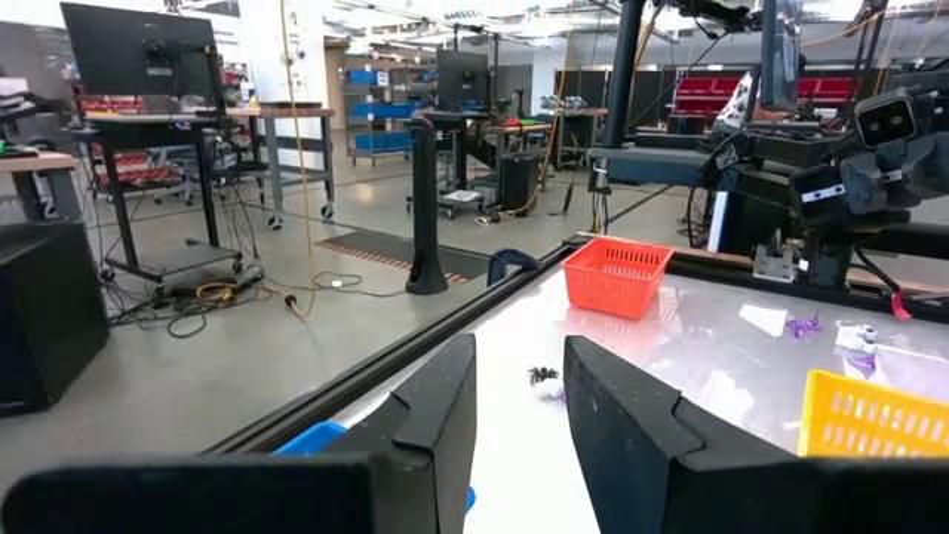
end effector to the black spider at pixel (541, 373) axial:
291 millimetres.
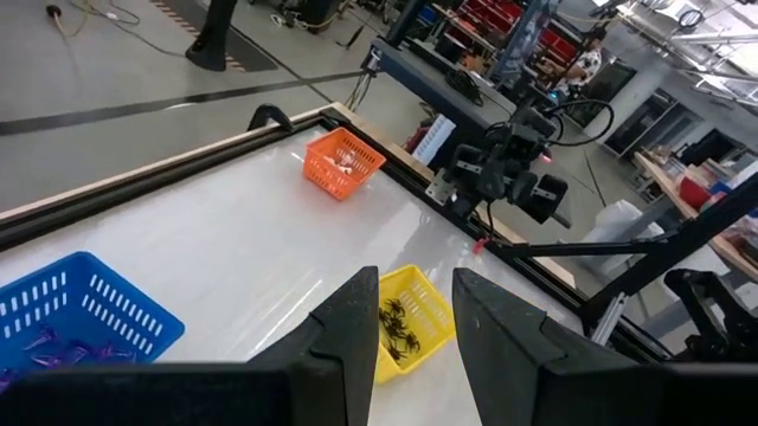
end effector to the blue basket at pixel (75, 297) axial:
187 millimetres.
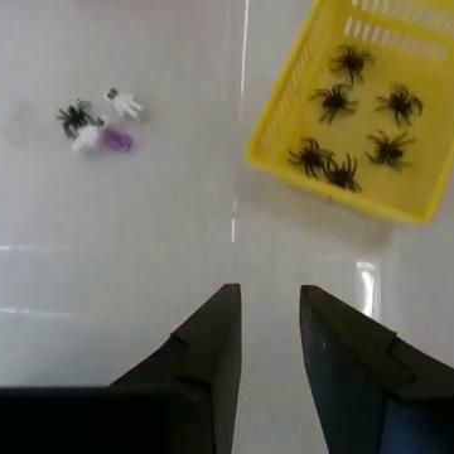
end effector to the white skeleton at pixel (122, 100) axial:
234 millimetres.
